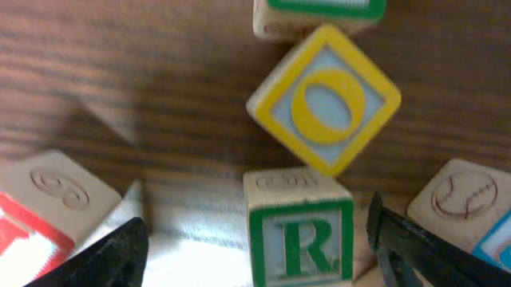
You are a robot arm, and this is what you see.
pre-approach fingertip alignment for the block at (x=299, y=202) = right: 1.3cm and up: 2.7cm
